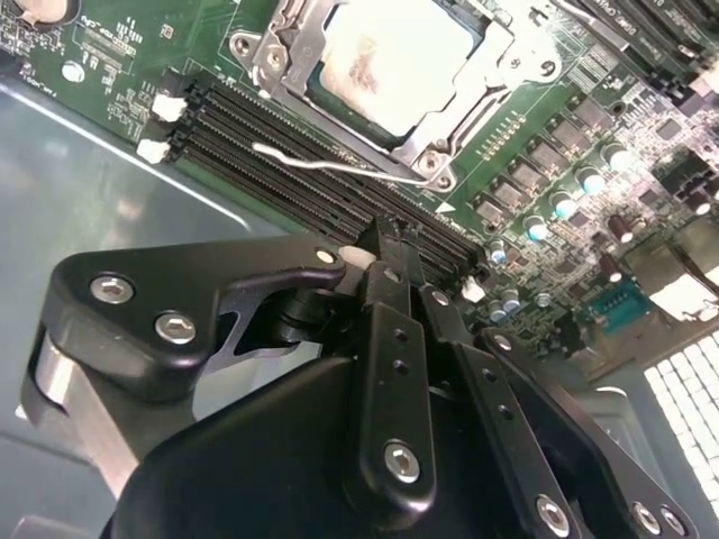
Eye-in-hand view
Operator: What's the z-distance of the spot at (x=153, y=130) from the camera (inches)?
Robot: 6.6in
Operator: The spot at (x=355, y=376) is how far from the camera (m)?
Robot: 0.081m
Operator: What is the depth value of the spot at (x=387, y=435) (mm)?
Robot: 66mm
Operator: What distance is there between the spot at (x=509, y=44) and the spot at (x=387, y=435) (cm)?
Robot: 13.6cm
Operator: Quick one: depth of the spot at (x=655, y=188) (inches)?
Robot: 7.1in
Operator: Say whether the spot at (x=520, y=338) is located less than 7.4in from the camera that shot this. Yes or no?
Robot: No
